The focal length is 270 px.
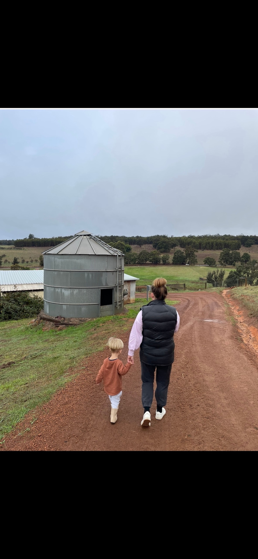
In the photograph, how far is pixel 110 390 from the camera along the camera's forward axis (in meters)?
3.61

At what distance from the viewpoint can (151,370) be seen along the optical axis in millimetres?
3508

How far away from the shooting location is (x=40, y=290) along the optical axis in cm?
2636

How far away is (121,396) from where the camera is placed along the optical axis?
4641mm

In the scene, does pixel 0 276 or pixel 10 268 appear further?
pixel 10 268

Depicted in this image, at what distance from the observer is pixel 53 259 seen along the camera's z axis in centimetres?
1527

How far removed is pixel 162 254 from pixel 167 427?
240 ft

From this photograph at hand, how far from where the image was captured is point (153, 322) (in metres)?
3.31

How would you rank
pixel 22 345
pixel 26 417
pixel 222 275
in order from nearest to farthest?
pixel 26 417
pixel 22 345
pixel 222 275

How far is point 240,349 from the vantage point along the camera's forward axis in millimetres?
7547

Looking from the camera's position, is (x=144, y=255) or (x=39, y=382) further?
(x=144, y=255)

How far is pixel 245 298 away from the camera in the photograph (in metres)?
18.3

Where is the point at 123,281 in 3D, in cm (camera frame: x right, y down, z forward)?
(-35, 12, 1698)

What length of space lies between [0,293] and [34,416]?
76.0ft

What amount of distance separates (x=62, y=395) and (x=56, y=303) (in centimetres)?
1071

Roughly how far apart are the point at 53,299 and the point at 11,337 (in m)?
2.88

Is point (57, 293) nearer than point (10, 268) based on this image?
Yes

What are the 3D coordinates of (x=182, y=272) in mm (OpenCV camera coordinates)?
(10852, -1340, 54062)

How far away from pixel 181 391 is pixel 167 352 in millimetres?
1795

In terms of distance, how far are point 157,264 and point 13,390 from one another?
60.1 metres

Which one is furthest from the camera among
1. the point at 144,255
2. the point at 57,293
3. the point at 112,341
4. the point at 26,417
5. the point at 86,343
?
the point at 144,255

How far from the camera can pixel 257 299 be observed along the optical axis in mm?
15844

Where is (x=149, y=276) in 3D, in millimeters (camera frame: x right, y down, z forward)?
(3722, -580, 49250)
